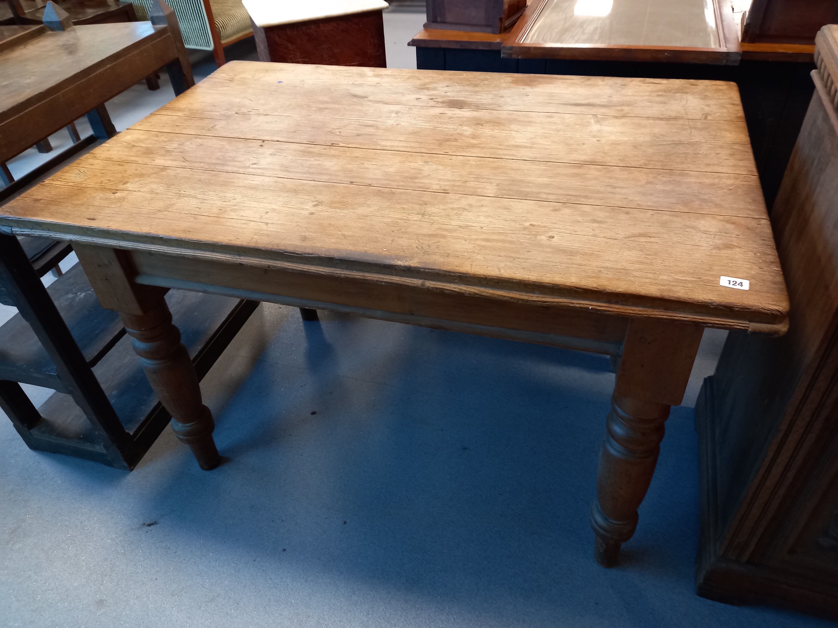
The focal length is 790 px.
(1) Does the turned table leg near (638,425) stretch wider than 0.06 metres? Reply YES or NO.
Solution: YES
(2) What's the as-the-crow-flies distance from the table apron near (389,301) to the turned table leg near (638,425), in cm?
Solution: Approximately 60 centimetres
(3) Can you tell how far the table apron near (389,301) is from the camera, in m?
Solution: Approximately 1.67 metres
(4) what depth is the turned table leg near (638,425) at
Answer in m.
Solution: Approximately 1.71 metres
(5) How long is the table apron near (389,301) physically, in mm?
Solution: Approximately 1050 millimetres
